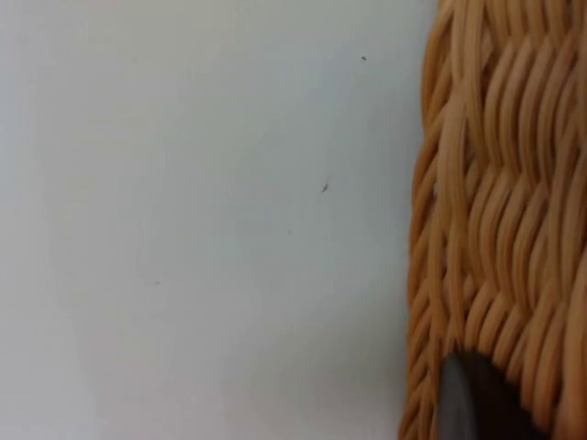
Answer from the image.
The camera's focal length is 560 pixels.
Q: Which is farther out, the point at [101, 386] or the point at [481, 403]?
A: point at [101, 386]
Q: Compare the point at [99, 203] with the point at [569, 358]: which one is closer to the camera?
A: point at [569, 358]
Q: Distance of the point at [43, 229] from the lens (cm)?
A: 14.3
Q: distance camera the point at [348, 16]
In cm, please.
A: 16.0
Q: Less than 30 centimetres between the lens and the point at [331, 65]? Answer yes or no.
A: Yes.
